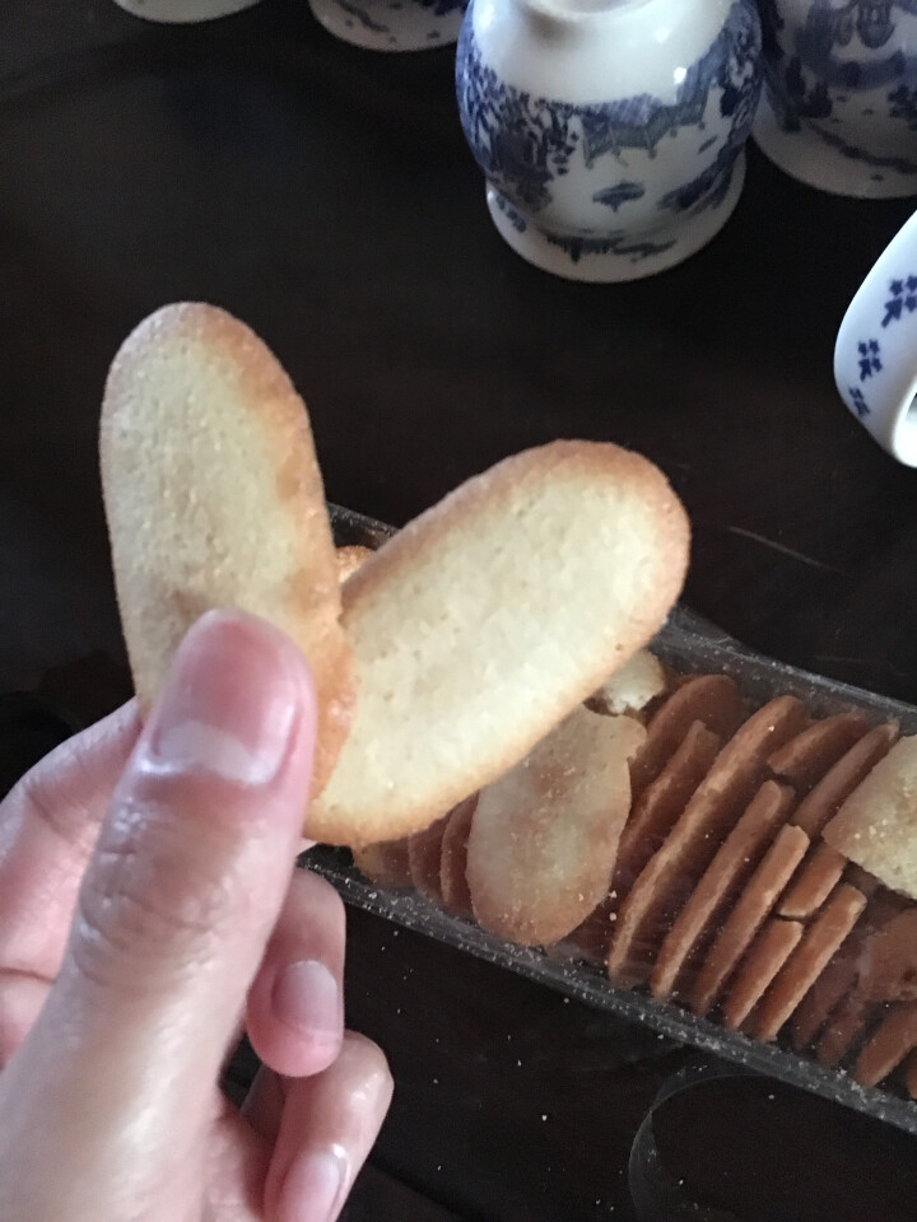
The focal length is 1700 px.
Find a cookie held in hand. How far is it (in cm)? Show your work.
Location: (219, 503)
Edges: (158, 312), (315, 789)
Apparent size = sqrt((315 - 158)**2 + (789 - 312)**2) = 502 px
True size ~ 5.6 cm
Depth = focal length * true size / apparent size = 1700 * 5.6 / 502 = 19.0 cm
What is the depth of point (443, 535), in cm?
19.1
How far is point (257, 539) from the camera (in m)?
0.186
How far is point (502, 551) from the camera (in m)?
0.190
